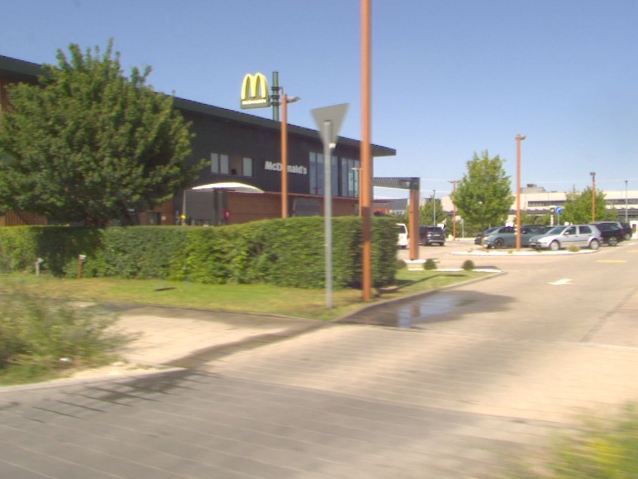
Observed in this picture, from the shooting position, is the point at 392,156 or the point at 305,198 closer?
the point at 305,198

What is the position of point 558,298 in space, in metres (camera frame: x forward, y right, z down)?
(10.89, 4.59, 1.10)

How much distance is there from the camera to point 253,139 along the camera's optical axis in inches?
1832

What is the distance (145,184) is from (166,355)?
10407mm

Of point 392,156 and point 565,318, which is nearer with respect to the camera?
point 565,318

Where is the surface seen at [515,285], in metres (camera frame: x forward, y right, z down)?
(13.38, 4.60, 1.04)

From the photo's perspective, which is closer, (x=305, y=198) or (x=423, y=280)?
(x=423, y=280)

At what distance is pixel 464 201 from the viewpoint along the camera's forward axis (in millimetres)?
30206

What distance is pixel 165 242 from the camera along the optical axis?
16.0 meters

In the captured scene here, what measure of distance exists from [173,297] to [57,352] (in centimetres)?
482

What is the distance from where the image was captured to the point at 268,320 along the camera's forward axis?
30.1ft

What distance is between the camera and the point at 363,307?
383 inches

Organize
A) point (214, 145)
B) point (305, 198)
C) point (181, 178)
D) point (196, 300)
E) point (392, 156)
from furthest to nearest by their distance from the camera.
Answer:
point (392, 156) → point (305, 198) → point (214, 145) → point (181, 178) → point (196, 300)

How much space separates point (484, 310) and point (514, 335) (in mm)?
2173

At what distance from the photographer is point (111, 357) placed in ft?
23.1

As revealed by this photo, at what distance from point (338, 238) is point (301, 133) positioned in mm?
37013

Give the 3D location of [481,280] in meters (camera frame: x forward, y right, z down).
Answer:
(14.44, 4.10, 1.00)

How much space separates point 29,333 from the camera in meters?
7.48

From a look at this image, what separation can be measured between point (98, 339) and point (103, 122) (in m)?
10.00

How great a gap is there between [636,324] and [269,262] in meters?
8.21

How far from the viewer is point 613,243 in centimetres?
3698

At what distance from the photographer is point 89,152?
15919 millimetres

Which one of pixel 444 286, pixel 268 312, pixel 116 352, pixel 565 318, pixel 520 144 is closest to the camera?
pixel 116 352
